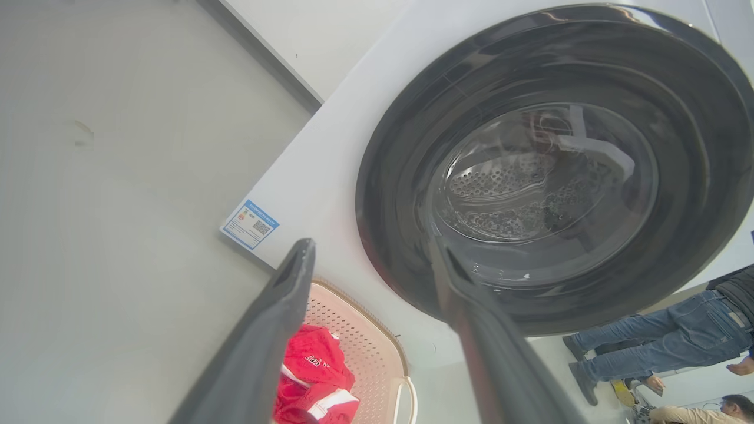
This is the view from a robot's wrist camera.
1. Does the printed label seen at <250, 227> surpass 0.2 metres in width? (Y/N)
N
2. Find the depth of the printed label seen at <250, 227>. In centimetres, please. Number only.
52.1
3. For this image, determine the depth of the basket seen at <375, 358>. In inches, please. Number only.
22.1
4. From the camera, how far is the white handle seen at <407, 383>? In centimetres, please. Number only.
52.2
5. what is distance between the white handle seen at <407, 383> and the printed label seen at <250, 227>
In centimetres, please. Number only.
40.2
